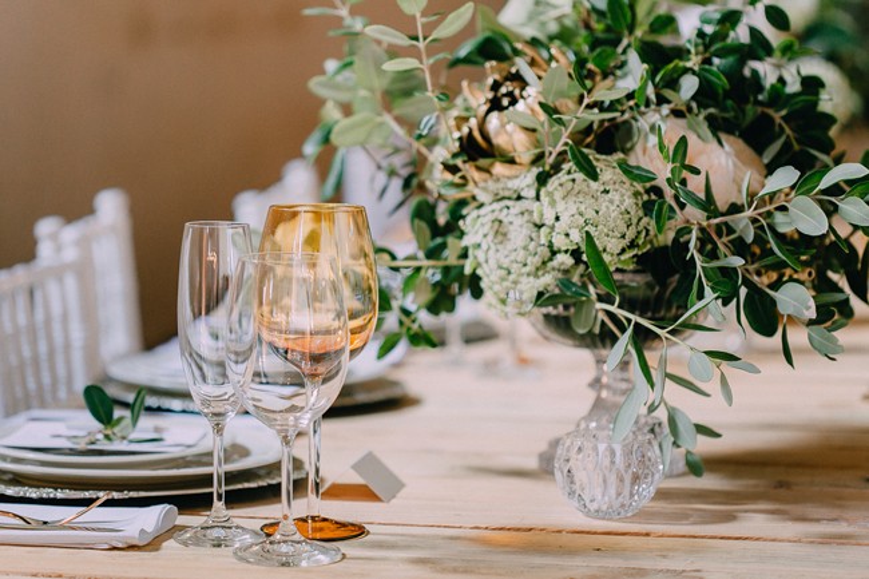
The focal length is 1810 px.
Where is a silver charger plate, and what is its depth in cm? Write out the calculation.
Location: (189, 405)
Edge pixels: (108, 395), (405, 392)
Span in pixels = √((405 − 108)² + (395 − 392)²) = 297 px
True span ≈ 27.5 cm
Distance from the camera = focal length × true span / span in pixels = 1810 × 27.5 / 297 = 167.6 cm
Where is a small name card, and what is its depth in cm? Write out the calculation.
Location: (369, 484)
Edge pixels: (322, 492), (397, 476)
Span in pixels = √((397 − 322)² + (492 − 476)²) = 77 px
True span ≈ 5.9 cm
Distance from the camera = focal length × true span / span in pixels = 1810 × 5.9 / 77 = 138.7 cm
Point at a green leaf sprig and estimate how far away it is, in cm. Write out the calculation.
Location: (110, 419)
Edge pixels: (84, 401), (158, 440)
Span in pixels = √((158 − 84)² + (440 − 401)²) = 84 px
True span ≈ 6.5 cm
Distance from the camera = focal length × true span / span in pixels = 1810 × 6.5 / 84 = 140.1 cm
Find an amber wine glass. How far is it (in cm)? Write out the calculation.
Location: (358, 302)
Edge pixels: (329, 203), (329, 538)
Span in pixels = 538 − 203 = 335 px
True span ≈ 23.5 cm
Distance from the camera = focal length × true span / span in pixels = 1810 × 23.5 / 335 = 127.0 cm
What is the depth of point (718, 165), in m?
1.365
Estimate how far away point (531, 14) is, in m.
1.576
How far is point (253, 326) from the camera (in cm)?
117.7
